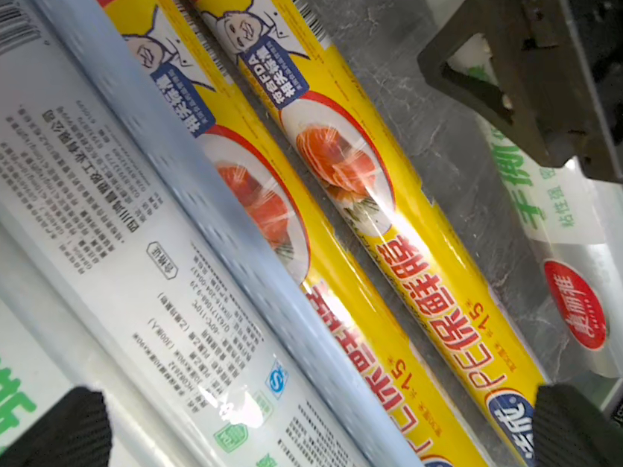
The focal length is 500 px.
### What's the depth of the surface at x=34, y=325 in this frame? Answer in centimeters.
Approx. 15.9 cm.

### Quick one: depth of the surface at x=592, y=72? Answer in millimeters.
Approx. 142 mm.

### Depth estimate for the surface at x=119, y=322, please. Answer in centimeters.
Approx. 16.9 cm.

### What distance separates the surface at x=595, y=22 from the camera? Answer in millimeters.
Approx. 139 mm.

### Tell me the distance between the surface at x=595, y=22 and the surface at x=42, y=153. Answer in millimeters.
Approx. 169 mm.

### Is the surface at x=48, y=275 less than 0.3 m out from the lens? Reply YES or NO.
YES.

